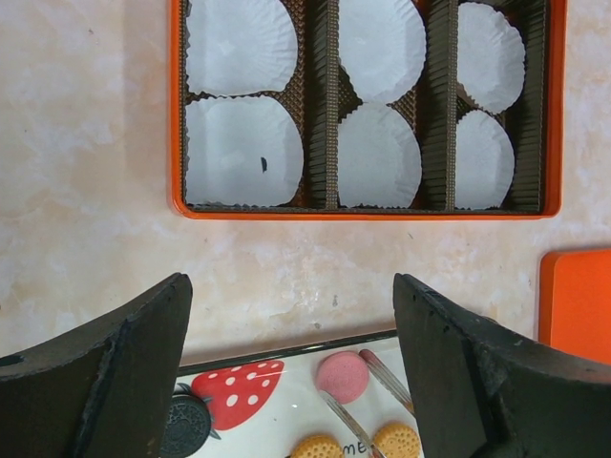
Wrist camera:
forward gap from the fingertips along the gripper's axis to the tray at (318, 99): 185 mm
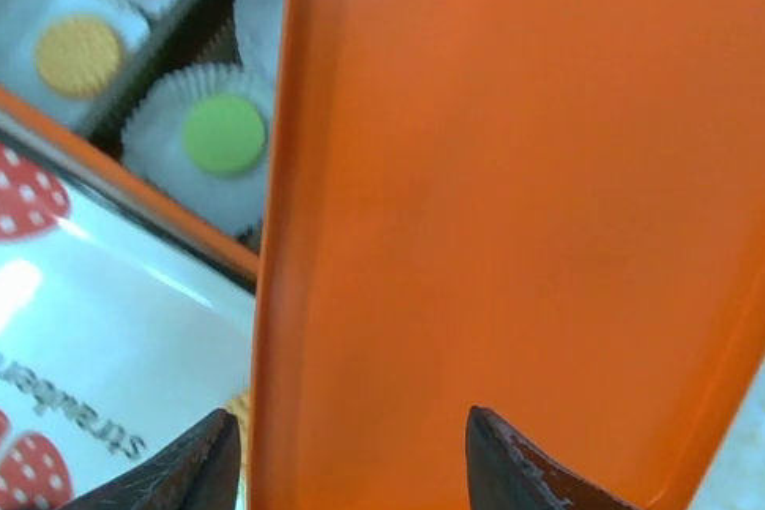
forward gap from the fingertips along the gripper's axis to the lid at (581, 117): 109 mm
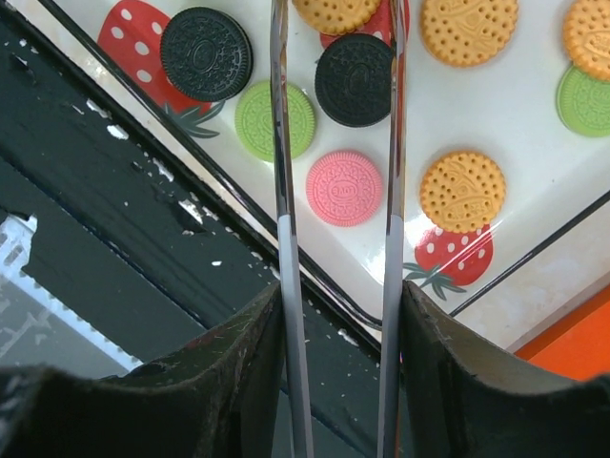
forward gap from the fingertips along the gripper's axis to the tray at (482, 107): 121 mm
